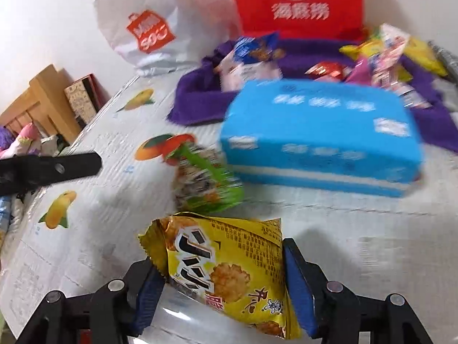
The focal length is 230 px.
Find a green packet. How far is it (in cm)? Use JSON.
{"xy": [205, 187], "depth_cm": 16.2}
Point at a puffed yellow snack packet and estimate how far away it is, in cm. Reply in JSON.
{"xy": [225, 264], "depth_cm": 8.8}
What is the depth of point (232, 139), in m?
0.160
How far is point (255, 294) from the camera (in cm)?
8.8
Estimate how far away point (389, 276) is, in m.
0.118
